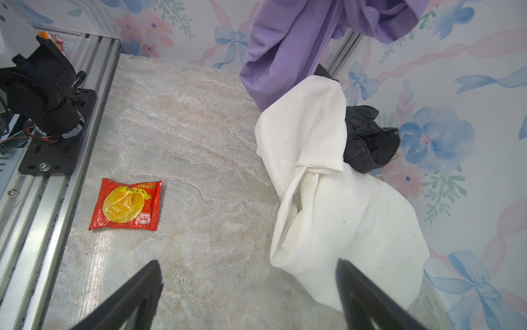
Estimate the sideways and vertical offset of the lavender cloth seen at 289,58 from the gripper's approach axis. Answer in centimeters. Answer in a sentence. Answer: To center the lavender cloth seen at 289,58 on the tool axis, the gripper moves 7.0 centimeters to the right and 9.6 centimeters up.
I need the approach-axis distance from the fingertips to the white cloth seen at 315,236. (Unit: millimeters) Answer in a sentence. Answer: Projected onto the approach axis, the distance from the fingertips to the white cloth seen at 315,236 comes to 134 millimeters.
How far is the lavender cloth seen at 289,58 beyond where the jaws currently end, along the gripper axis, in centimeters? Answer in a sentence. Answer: Measured along the approach axis, the fingertips are short of the lavender cloth seen at 289,58 by 28.7 centimeters.
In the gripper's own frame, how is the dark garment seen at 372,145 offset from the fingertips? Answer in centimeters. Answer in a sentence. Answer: Using the gripper's own axes, the move from the fingertips to the dark garment seen at 372,145 is 25.6 centimeters to the right, 5.0 centimeters down and 29.1 centimeters forward.
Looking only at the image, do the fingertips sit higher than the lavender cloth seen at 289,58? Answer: No.
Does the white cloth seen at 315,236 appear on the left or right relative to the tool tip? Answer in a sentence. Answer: To grasp the white cloth seen at 315,236, the jaws have to slide right.
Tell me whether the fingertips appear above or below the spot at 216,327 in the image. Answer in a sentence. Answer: In the image, the fingertips are above the spot at 216,327.
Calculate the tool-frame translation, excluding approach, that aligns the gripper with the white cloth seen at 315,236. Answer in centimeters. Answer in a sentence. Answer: The sideways and vertical offset from the gripper's axis to the white cloth seen at 315,236 is 9.8 centimeters to the right and 12.3 centimeters down.
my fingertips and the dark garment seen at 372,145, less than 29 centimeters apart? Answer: no
